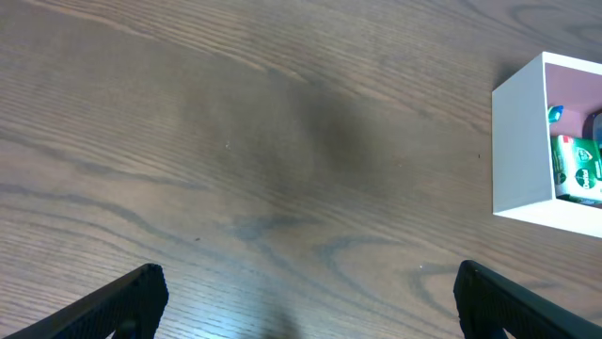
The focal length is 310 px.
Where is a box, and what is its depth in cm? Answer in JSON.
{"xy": [559, 79], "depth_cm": 41.0}
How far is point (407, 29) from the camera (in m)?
0.472
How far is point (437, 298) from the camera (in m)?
0.358
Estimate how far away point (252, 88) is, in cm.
41.1
